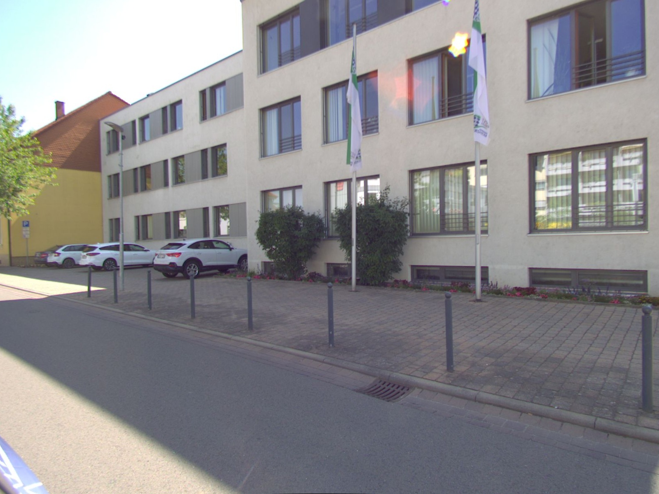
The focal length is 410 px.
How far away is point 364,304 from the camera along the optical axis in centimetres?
912

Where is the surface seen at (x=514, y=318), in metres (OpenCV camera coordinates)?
(3.26, 1.23, 7.26)

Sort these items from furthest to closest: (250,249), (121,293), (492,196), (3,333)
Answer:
(250,249)
(121,293)
(492,196)
(3,333)

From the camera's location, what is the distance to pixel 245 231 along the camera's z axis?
2121cm

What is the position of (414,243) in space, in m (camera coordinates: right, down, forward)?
(2.53, -0.12, 12.27)

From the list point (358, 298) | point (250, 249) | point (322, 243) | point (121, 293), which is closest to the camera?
point (358, 298)

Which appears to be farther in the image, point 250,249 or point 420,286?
point 250,249

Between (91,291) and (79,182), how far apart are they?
73.1 ft

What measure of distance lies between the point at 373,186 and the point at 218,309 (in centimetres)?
687

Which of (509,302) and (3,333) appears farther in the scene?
(509,302)

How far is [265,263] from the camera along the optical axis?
54.8ft

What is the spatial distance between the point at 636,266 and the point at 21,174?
29.7m

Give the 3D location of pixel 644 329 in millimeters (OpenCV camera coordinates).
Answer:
(4766, 1215, 6256)

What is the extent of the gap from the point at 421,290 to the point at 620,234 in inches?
178

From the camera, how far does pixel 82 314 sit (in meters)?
9.11

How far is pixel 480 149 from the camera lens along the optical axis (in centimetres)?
1098

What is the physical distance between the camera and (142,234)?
28.4m

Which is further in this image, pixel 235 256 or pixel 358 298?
pixel 235 256

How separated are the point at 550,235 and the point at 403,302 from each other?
402 cm

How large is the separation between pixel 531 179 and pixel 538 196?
1.49 ft

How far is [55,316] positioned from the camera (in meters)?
8.91

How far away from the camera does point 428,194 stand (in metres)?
12.5

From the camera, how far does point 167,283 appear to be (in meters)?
15.4
